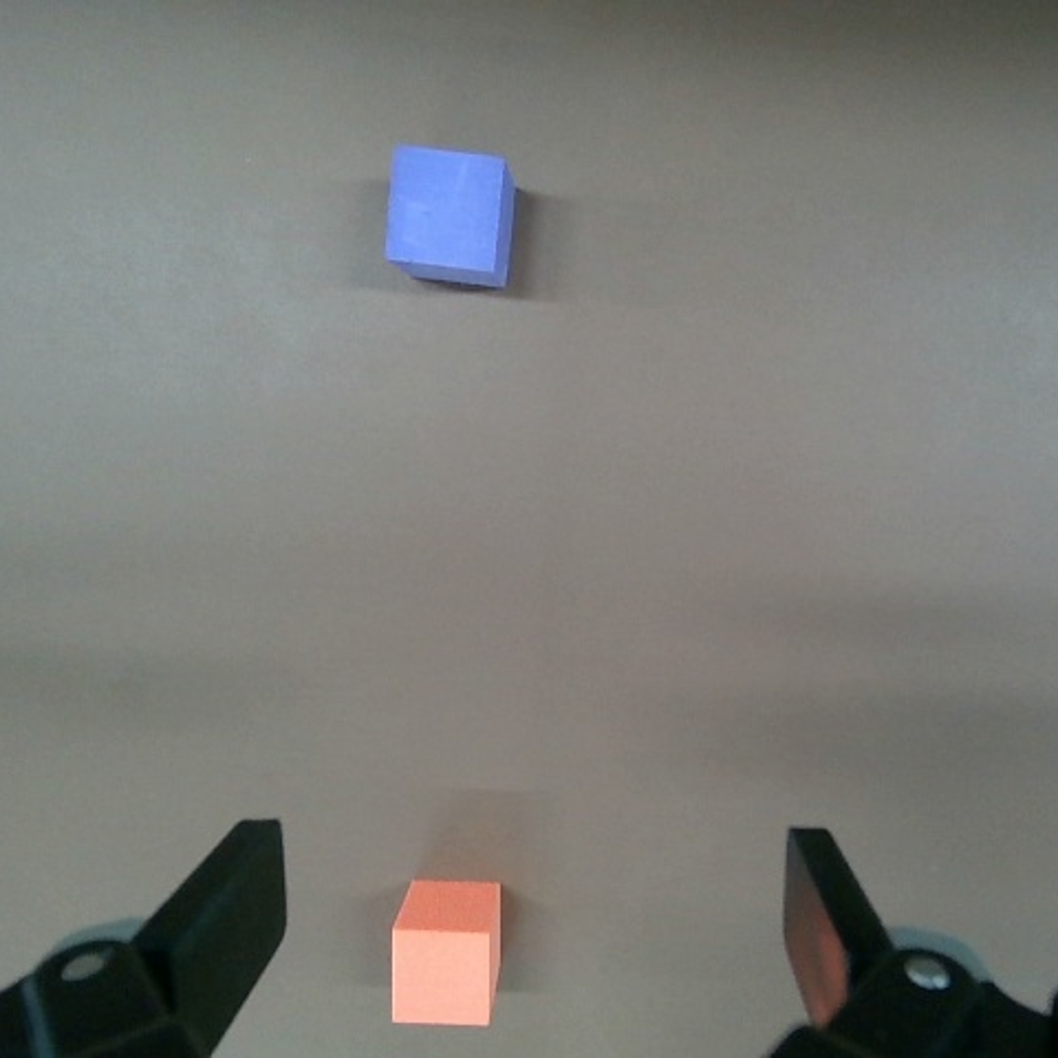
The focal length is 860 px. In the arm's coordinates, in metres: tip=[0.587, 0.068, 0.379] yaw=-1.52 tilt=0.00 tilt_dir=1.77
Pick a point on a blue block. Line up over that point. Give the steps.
Blue block: at (452, 197)
Spot straight below the gripper: (577, 556)
Offset right in the image ~ -0.063 m
Offset up in the image ~ 0.205 m
Image right, in the arm's axes = (cos(yaw), sin(yaw)) = (cos(-1.52), sin(-1.52)) = (0.051, -0.999)
Image up, in the arm's axes = (-sin(yaw), cos(yaw)) = (0.999, 0.051)
Move = offset right * image right + offset up * image up = -0.063 * (0.051, -0.999) + 0.205 * (0.999, 0.051) = (0.202, 0.073) m
Target = tip + move = (0.587, 0.068) + (0.202, 0.073) = (0.789, 0.141) m
Distance to move = sqrt(0.202**2 + 0.073**2) = 0.215 m
Lined up already (within 0.02 m)? 0.215 >= 0.02, so no
